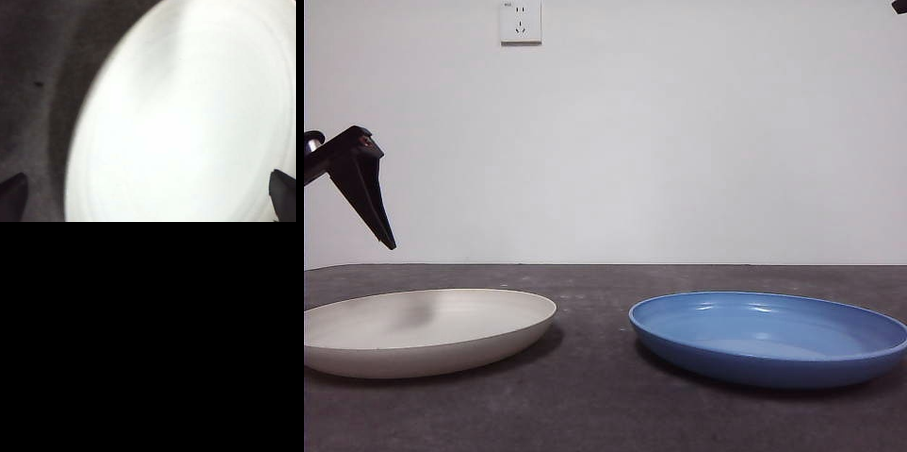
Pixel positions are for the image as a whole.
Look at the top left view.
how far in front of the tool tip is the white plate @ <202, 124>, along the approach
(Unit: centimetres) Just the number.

8.5

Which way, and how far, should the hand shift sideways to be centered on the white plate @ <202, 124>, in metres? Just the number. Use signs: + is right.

+0.032

